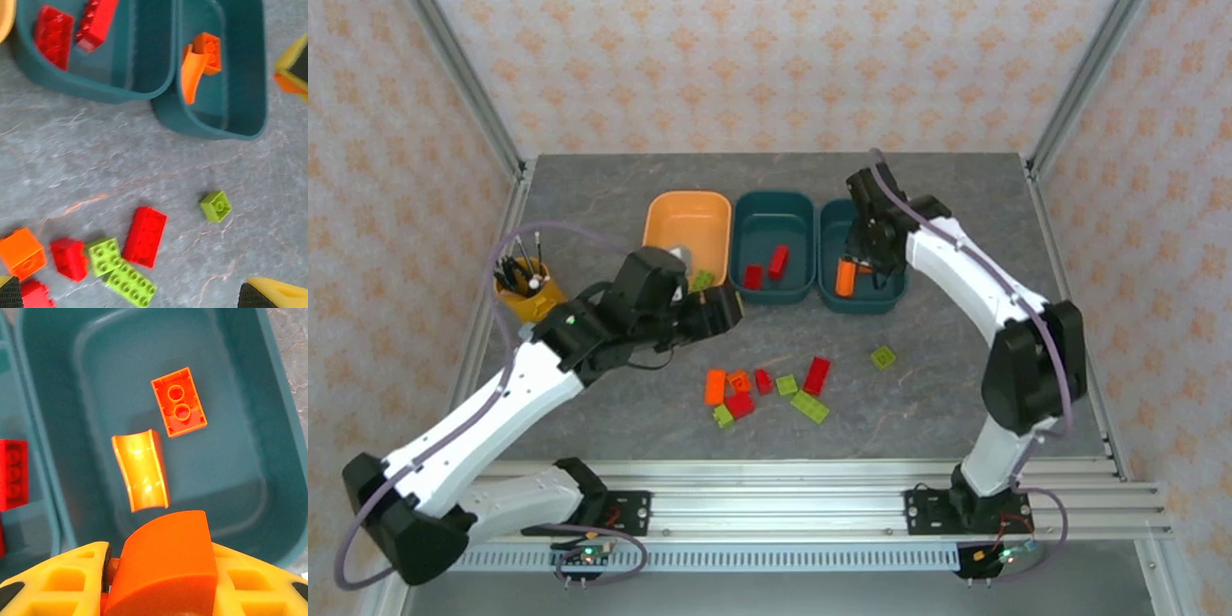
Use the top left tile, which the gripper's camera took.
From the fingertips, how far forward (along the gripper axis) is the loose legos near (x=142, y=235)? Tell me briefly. The loose legos near (x=142, y=235) is 8.3 inches ahead.
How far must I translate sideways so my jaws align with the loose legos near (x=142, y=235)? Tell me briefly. Should be 0.5 inches to the right.
